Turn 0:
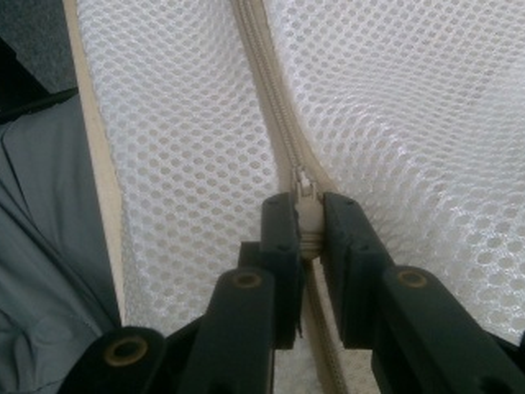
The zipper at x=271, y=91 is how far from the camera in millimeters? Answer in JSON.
{"result_mm": 107}
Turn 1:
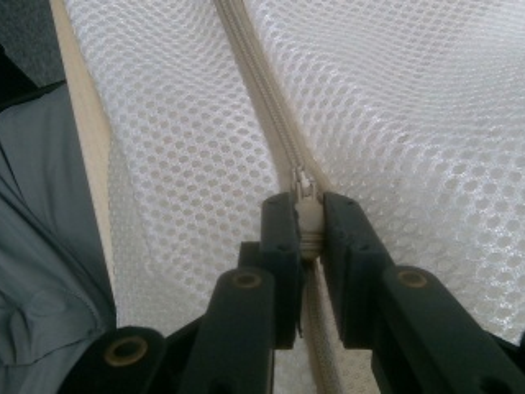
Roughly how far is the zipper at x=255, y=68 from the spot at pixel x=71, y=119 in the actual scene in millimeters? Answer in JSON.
{"result_mm": 170}
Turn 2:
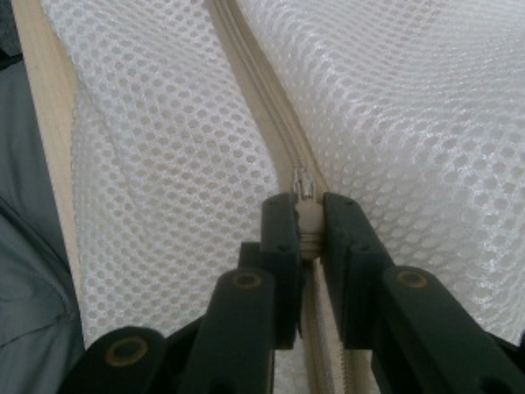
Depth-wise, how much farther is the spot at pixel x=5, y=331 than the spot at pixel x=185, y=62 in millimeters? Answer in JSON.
{"result_mm": 95}
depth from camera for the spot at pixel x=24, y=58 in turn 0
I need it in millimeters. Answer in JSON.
{"result_mm": 800}
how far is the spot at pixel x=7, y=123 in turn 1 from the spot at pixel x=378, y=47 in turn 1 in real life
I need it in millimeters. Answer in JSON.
{"result_mm": 231}
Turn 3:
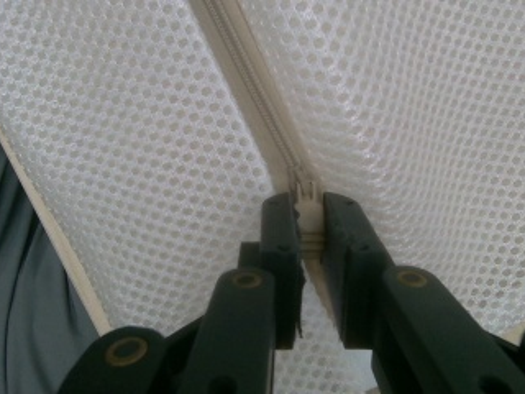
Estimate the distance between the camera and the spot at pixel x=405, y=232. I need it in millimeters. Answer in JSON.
{"result_mm": 105}
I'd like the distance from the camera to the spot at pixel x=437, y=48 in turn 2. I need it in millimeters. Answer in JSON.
{"result_mm": 134}
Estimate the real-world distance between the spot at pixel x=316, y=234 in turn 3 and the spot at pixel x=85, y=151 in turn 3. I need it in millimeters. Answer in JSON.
{"result_mm": 66}
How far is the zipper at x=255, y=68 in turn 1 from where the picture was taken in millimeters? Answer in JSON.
{"result_mm": 113}
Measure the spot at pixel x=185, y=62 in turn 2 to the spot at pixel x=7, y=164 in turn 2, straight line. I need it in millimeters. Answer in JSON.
{"result_mm": 174}
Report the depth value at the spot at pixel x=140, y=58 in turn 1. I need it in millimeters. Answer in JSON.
{"result_mm": 133}
